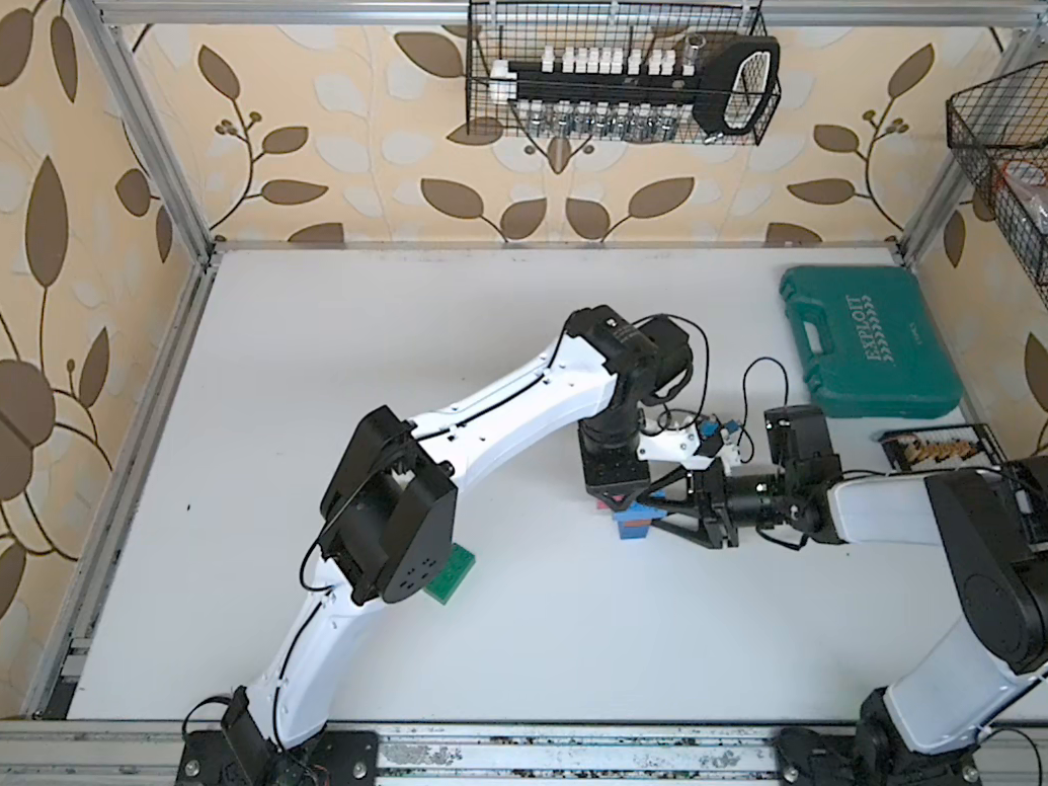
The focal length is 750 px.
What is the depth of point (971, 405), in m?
1.09
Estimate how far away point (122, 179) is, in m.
1.05
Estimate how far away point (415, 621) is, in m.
0.89
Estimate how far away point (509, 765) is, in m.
0.77
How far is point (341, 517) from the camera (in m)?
0.57
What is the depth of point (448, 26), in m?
0.97
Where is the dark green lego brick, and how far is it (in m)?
(458, 563), 0.882 m
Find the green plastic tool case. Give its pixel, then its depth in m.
(871, 343), 1.036 m
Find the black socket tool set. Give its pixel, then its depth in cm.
(710, 85), 84.8 cm
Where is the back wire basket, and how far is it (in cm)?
(513, 14), 92.6 cm
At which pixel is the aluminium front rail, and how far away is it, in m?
(5, 776), 0.765 m
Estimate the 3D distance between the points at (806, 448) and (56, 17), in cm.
99.9
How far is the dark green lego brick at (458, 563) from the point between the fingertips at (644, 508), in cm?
23.0
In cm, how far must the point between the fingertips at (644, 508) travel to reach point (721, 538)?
9.3
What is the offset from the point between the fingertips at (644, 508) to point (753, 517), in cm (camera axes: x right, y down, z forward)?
10.8, -0.8, -6.7
